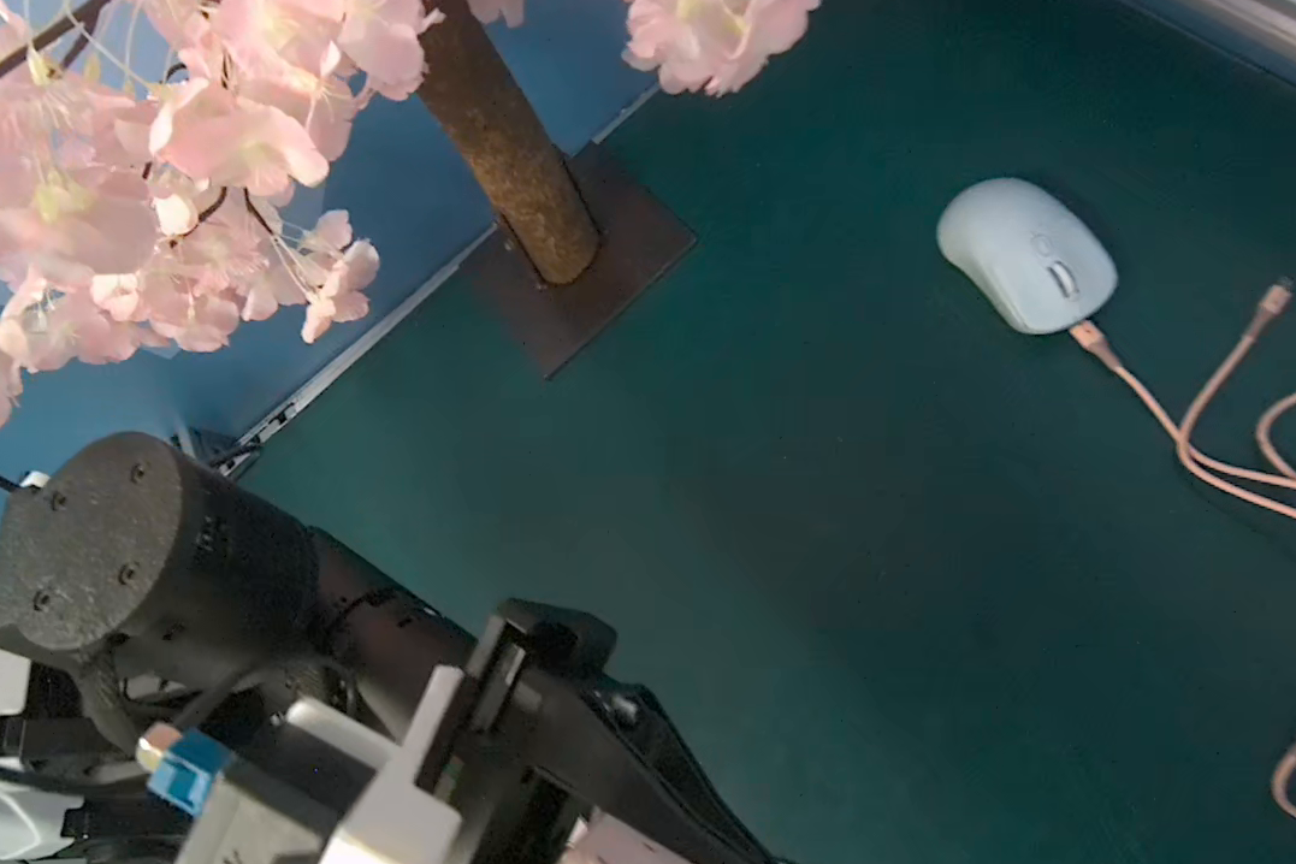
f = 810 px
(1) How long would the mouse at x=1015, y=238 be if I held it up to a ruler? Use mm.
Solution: Maybe 101 mm.
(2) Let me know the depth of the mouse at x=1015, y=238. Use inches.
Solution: Somewhere near 18.3 in.
